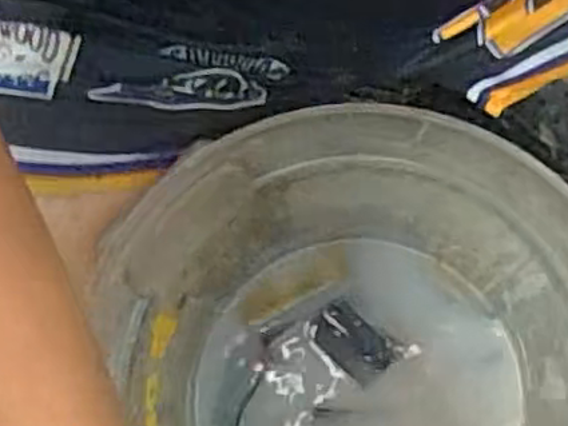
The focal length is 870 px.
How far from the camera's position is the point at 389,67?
1.747ft

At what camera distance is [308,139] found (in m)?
0.512

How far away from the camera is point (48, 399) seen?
35.7 cm

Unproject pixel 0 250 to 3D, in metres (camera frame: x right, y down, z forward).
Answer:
(-0.110, 0.014, 0.348)

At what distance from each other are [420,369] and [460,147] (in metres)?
0.257

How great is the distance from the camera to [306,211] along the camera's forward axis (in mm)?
632

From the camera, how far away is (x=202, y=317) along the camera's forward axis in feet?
2.342

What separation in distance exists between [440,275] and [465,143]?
0.243 meters

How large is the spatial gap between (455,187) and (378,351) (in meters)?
0.204

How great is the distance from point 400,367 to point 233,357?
5.31 inches

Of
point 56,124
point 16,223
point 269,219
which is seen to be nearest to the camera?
point 16,223

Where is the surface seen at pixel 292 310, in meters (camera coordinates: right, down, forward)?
(0.007, 0.080, 0.719)

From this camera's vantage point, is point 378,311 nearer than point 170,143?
No

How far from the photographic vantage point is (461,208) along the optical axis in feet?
1.897

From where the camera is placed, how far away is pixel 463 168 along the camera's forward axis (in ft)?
1.707

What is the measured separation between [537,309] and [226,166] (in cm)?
24.5

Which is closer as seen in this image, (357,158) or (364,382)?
(357,158)

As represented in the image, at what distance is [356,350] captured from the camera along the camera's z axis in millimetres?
709

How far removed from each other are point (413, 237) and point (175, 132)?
0.229 m

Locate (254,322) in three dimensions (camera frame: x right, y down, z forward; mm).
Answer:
(-24, 89, 717)

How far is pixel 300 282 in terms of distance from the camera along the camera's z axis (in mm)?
723

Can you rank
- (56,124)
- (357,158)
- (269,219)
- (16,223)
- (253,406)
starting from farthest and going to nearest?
1. (253,406)
2. (269,219)
3. (357,158)
4. (56,124)
5. (16,223)
